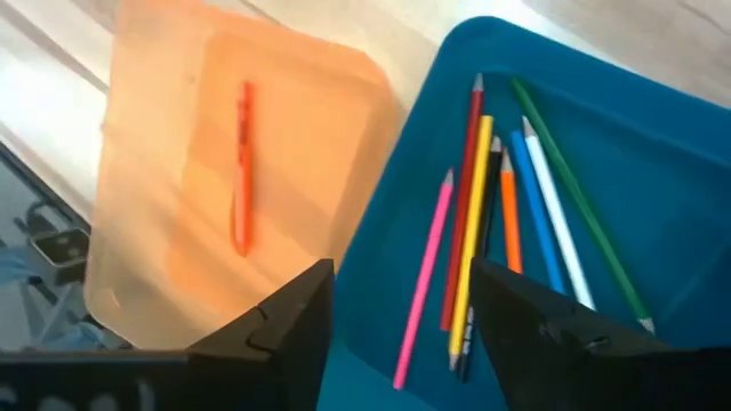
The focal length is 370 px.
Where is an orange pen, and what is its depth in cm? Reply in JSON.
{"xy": [242, 184], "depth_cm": 29.9}
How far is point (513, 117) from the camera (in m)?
0.23
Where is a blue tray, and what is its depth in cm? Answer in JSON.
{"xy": [637, 133], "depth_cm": 20.5}
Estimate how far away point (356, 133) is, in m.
0.26
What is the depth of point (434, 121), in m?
0.23
